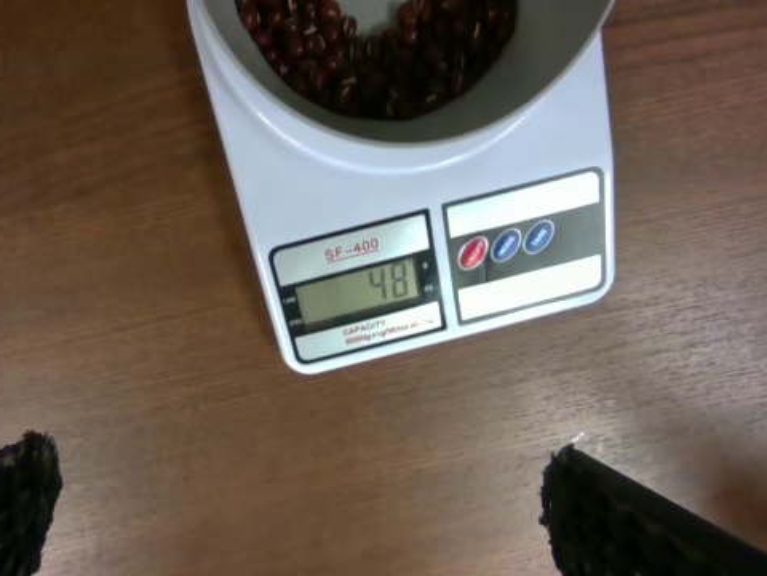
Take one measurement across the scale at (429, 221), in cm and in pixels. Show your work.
Real span ≈ 15.6 cm
Edges: (235, 187), (612, 184)
Apparent span = √((612 - 235)² + (187 - 184)²) = 377 px
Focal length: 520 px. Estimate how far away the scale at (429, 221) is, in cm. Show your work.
Distance from the camera = focal length · real span / apparent span = 520 · 15.6 / 377 = 21.5 cm
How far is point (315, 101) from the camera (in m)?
0.178
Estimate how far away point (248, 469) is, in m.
0.260
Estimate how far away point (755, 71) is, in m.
0.228
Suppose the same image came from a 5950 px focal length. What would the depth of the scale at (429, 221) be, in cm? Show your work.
Distance from the camera = focal length · real span / apparent span = 5950 · 15.6 / 377 = 246.2 cm
